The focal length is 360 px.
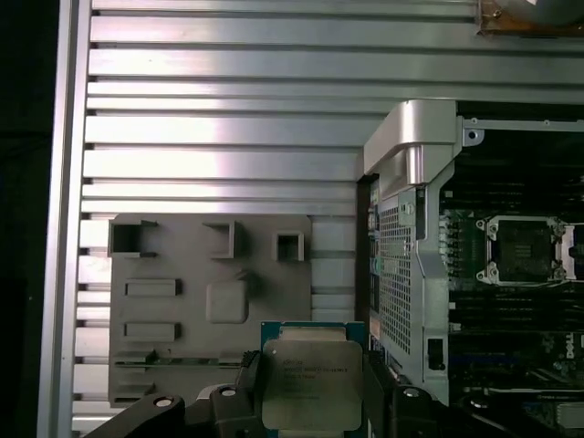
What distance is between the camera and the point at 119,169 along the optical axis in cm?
40.8

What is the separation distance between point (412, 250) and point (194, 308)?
0.807ft

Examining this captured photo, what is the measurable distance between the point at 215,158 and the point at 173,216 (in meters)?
0.080

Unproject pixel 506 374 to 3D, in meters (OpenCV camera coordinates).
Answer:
(0.203, 0.142, 0.337)

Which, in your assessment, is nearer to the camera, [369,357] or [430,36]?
[369,357]

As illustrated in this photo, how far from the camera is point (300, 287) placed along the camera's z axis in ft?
1.299

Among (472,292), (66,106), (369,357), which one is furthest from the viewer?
(66,106)

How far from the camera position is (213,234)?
397mm

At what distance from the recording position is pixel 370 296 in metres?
0.381

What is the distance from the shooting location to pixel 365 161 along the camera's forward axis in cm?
34.7

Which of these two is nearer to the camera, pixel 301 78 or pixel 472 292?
pixel 472 292

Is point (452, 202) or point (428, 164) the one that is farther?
point (452, 202)

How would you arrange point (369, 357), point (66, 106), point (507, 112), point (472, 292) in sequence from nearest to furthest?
point (369, 357) → point (507, 112) → point (472, 292) → point (66, 106)

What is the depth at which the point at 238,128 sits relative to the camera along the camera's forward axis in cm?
41.1

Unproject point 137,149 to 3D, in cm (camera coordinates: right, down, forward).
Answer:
(-17.5, -8.5, 41.0)

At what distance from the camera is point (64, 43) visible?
41.5cm

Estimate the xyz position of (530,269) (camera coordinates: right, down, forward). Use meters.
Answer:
(0.257, 0.049, 0.384)

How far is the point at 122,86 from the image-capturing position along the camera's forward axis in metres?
0.414

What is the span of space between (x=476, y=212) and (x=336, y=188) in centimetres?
15.3

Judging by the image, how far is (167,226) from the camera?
15.69 inches

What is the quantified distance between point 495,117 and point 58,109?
17.40 inches

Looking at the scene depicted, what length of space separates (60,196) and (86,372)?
0.198 m

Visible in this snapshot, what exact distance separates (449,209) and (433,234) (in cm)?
15.6
